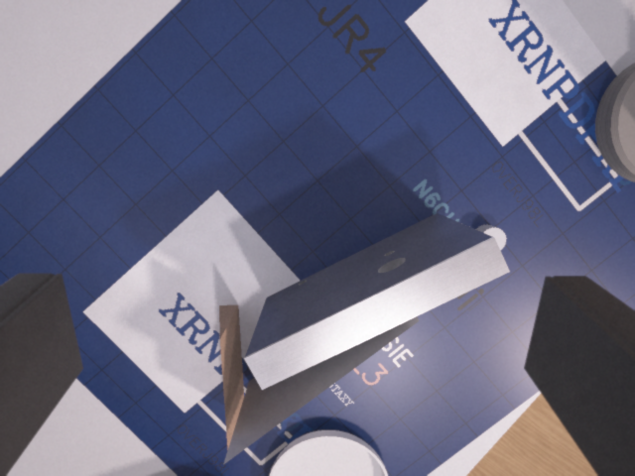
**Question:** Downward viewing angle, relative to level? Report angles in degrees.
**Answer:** ~80 degrees

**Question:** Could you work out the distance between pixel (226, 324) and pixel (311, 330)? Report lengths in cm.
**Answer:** ~9cm

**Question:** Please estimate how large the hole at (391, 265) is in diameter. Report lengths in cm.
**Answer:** ~2cm

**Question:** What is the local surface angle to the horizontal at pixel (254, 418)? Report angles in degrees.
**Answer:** ~90 degrees

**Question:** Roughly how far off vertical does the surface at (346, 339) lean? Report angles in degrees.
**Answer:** ~90 degrees

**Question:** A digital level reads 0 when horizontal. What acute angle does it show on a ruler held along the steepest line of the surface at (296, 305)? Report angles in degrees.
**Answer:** ~90 degrees

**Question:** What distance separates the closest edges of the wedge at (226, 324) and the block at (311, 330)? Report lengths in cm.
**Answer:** ~2cm

